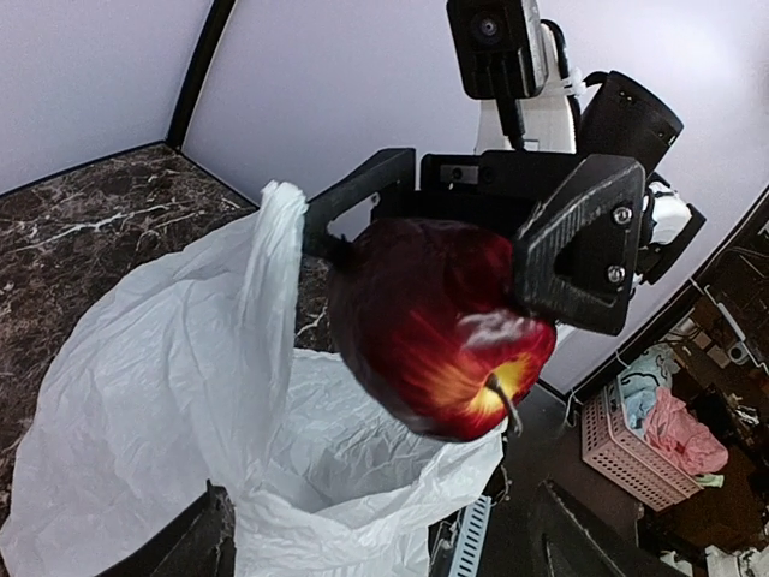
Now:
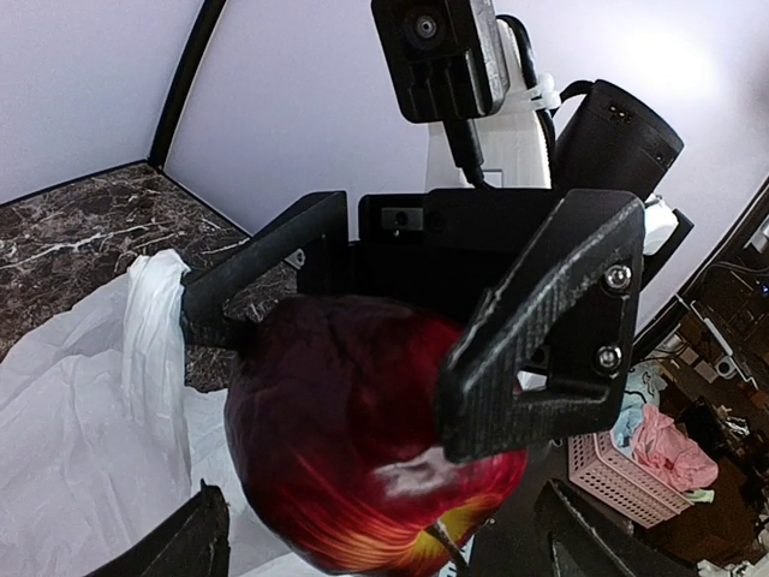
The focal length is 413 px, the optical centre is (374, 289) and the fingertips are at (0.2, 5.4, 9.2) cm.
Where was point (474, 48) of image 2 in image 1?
[524, 46]
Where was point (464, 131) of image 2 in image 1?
[512, 108]
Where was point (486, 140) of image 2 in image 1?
[527, 116]
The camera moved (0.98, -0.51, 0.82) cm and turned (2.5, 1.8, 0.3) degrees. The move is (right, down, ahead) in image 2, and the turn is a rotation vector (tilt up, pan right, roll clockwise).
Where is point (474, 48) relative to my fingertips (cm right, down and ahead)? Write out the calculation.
Same point in image 1: (524, 46)
Lens distortion: too large to triangulate
Depth by eye ≈ 10.6 cm
Right of the camera ≈ 3.0 cm
Down from the camera ≈ -7.2 cm
Offset = (right, down, depth) − fingertips = (3.0, -7.2, 10.6) − (0.2, 5.4, 9.2) = (2.8, -12.6, 1.4) cm
Between the fingers? no
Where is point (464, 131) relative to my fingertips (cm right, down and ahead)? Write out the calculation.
Same point in image 1: (512, 108)
Lens distortion: too large to triangulate
Depth by eye ≈ 13.2 cm
Right of the camera ≈ 3.1 cm
Down from the camera ≈ -5.4 cm
Offset = (right, down, depth) − fingertips = (3.1, -5.4, 13.2) − (0.2, 5.4, 9.2) = (2.9, -10.8, 4.0) cm
Between the fingers? no
